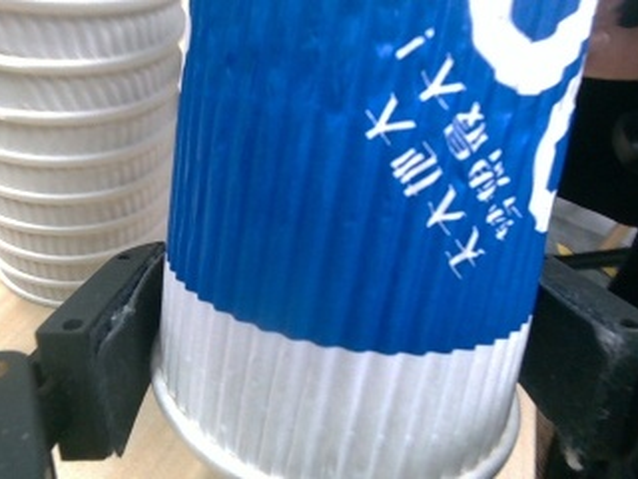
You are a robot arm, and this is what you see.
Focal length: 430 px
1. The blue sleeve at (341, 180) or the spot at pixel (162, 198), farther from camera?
The farther one is the spot at pixel (162, 198).
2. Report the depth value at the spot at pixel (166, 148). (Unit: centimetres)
It's roughly 14.9 centimetres from the lens.
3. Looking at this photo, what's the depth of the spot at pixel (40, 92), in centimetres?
It's about 10.5 centimetres away.
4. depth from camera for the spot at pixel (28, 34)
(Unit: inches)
The depth is 3.7 inches.
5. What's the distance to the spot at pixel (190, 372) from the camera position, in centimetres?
Depth: 6.4 centimetres.
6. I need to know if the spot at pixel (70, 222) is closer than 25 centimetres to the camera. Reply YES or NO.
YES
